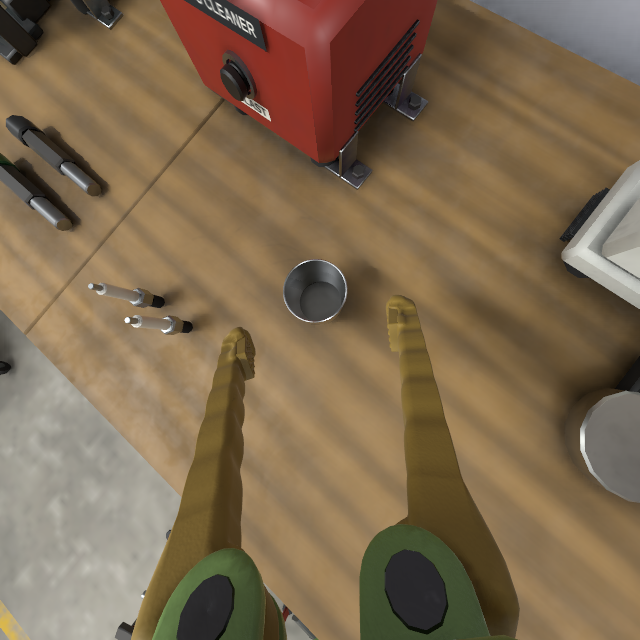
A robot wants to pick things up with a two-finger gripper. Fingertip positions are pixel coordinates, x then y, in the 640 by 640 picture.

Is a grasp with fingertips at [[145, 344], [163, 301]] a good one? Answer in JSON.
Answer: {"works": true}

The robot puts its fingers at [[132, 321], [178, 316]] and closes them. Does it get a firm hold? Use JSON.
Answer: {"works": true}

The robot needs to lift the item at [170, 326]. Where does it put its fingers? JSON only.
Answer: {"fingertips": [[153, 352], [160, 295]]}

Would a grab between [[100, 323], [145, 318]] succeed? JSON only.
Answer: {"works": false, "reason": "misses"}

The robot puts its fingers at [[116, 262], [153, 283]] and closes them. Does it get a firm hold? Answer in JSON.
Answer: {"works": false, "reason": "misses"}

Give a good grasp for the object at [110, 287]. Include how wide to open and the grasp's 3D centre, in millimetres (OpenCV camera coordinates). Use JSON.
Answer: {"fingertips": [[107, 302], [138, 287]], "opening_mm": 37, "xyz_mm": [-203, -26, 246]}

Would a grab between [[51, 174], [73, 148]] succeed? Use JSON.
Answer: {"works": true}

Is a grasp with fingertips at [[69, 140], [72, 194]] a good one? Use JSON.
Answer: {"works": true}

